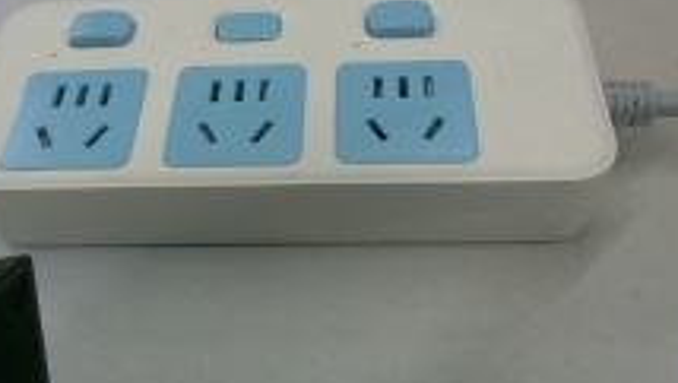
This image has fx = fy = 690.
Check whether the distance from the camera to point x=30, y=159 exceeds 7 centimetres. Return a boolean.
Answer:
True
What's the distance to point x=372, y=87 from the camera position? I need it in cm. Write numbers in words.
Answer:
Eighteen centimetres
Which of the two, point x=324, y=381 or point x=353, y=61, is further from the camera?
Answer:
Point x=353, y=61
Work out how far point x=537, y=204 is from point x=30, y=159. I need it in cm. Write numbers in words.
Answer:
Thirteen centimetres
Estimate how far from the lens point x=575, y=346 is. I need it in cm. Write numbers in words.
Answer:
Seventeen centimetres
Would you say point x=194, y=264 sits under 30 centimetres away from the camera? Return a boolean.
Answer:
True
